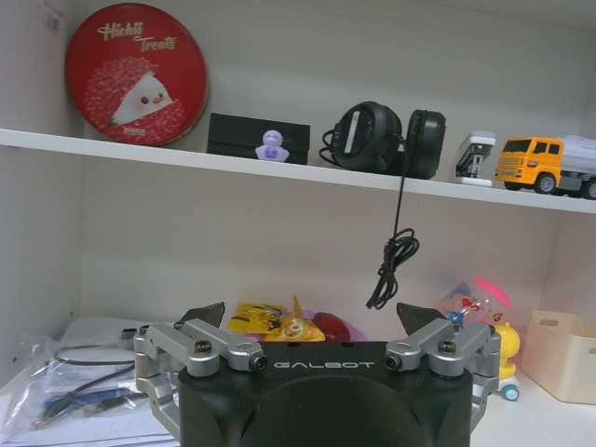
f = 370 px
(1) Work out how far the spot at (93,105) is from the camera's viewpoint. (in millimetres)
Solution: 574
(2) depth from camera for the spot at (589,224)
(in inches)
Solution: 27.3
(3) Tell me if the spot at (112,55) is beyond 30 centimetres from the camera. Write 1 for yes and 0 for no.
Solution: 1
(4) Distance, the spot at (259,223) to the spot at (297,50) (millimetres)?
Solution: 327
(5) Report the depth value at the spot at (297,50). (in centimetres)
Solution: 65.9
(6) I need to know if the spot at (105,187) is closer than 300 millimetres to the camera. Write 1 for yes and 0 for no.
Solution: 0
